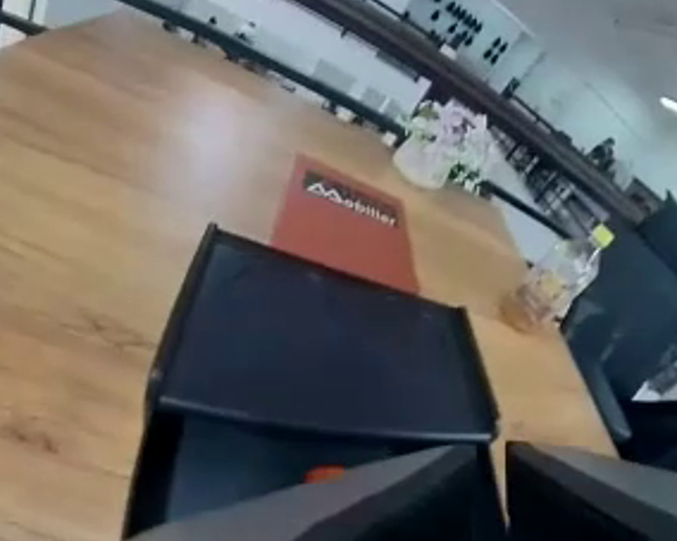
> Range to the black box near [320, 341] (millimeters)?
266
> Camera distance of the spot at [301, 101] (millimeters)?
742
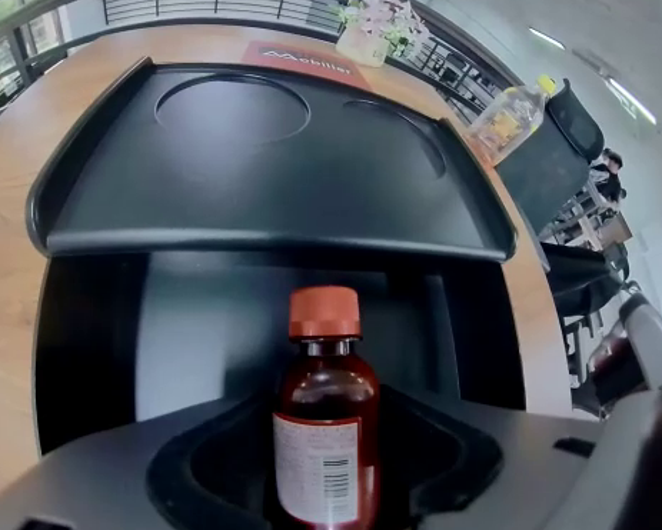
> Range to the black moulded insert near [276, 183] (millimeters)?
83
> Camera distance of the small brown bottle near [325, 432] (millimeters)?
64
